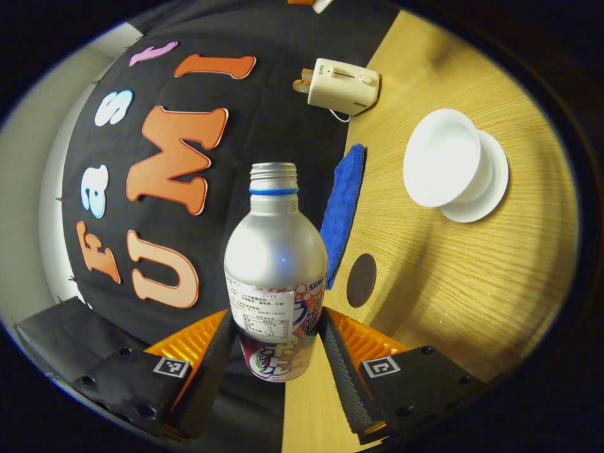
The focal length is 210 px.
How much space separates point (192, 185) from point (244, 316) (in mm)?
522

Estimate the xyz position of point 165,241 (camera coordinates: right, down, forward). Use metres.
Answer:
(-0.432, 0.056, 0.535)

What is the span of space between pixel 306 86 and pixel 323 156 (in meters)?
0.241

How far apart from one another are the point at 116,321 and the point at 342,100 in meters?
1.397

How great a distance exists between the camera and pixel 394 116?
10.55 inches

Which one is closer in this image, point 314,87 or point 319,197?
point 314,87

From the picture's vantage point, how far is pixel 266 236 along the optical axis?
9.9 cm

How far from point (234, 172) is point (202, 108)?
0.932ft

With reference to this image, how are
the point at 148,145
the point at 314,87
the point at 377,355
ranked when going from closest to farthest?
the point at 377,355 < the point at 314,87 < the point at 148,145

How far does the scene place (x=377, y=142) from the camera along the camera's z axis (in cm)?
33.8

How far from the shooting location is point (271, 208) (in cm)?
10.2

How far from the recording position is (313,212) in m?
0.578

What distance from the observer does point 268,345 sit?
0.105 meters

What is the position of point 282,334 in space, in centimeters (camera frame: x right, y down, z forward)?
(-0.9, 7.2, 10.3)

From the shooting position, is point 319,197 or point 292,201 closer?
point 292,201

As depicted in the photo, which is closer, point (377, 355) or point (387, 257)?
point (377, 355)

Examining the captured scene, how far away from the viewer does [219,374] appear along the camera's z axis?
0.076m

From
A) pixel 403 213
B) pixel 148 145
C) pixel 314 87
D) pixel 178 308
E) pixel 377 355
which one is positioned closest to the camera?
pixel 377 355

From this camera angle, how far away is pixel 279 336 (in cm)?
10.3

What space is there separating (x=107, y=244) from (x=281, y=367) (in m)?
0.903

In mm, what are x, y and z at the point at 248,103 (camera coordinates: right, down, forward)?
(-150, -438, 501)

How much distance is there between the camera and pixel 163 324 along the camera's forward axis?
23.24 inches

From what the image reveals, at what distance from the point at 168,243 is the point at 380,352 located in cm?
65.2
